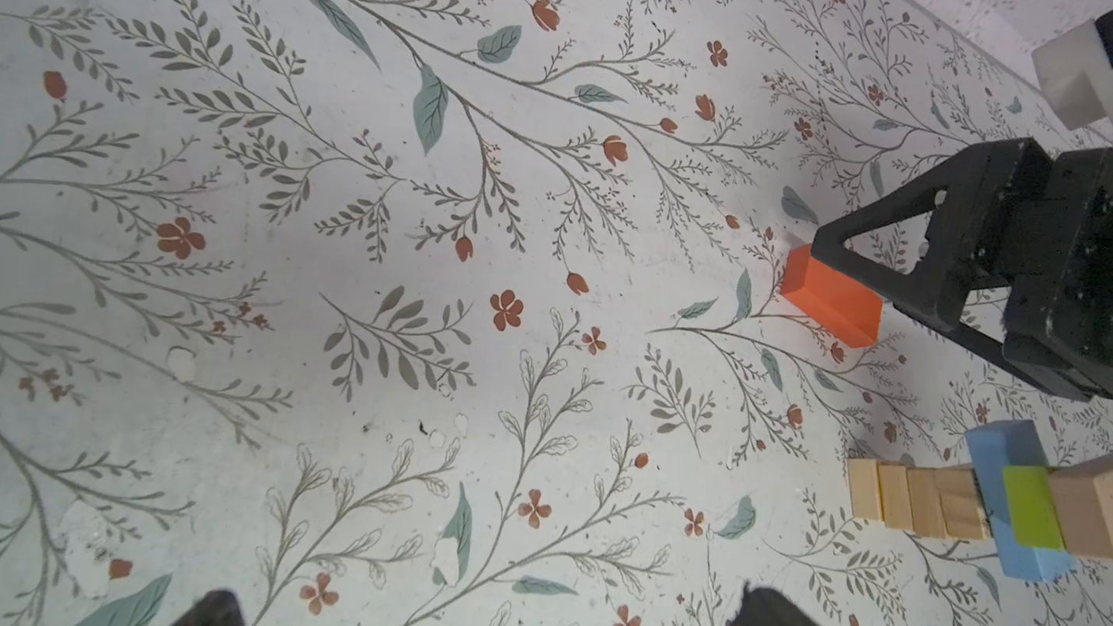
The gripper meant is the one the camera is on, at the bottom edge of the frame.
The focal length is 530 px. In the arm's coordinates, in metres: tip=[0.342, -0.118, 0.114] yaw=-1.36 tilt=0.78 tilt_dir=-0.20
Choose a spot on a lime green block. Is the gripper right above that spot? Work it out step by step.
Lime green block: pixel (1029, 499)
Spot straight below the gripper: (386, 537)
Gap right in the image ~ 0.245 m
Gap up in the image ~ 0.009 m
Image right, in the arm's axes = (cos(yaw), sin(yaw)) = (cos(-1.36), sin(-1.36)) = (0.209, -0.978)
Image up, in the arm's axes = (-sin(yaw), cos(yaw)) = (0.978, 0.209)
Move = gap right * image right + gap up * image up = 0.245 * (0.209, -0.978) + 0.009 * (0.978, 0.209) = (0.060, -0.238) m
Goal = tip + move = (0.342, -0.118) + (0.060, -0.238) = (0.402, -0.356) m
Distance to move = sqrt(0.060**2 + (-0.238)**2) = 0.245 m
Lined up (within 0.02 m)? 0.245 >= 0.02, so no
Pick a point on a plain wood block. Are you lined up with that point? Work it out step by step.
Plain wood block: pixel (863, 466)
Spot straight below the gripper: (386, 537)
Gap right in the image ~ 0.256 m
Gap up in the image ~ 0.019 m
Image right, in the arm's axes = (cos(yaw), sin(yaw)) = (cos(-1.36), sin(-1.36)) = (0.209, -0.978)
Image up, in the arm's axes = (-sin(yaw), cos(yaw)) = (0.978, 0.209)
Move = gap right * image right + gap up * image up = 0.256 * (0.209, -0.978) + 0.019 * (0.978, 0.209) = (0.072, -0.246) m
Goal = tip + move = (0.342, -0.118) + (0.072, -0.246) = (0.414, -0.364) m
Distance to move = sqrt(0.072**2 + (-0.246)**2) = 0.256 m
Lined up (within 0.02 m)? 0.256 >= 0.02, so no
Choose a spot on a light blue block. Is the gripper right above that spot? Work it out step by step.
Light blue block: pixel (1004, 444)
Spot straight below the gripper: (386, 537)
Gap right in the image ~ 0.255 m
Gap up in the image ~ 0.029 m
Image right, in the arm's axes = (cos(yaw), sin(yaw)) = (cos(-1.36), sin(-1.36)) = (0.209, -0.978)
Image up, in the arm's axes = (-sin(yaw), cos(yaw)) = (0.978, 0.209)
Move = gap right * image right + gap up * image up = 0.255 * (0.209, -0.978) + 0.029 * (0.978, 0.209) = (0.082, -0.243) m
Goal = tip + move = (0.342, -0.118) + (0.082, -0.243) = (0.424, -0.361) m
Distance to move = sqrt(0.082**2 + (-0.243)**2) = 0.256 m
Lined up (within 0.02 m)? 0.256 >= 0.02, so no
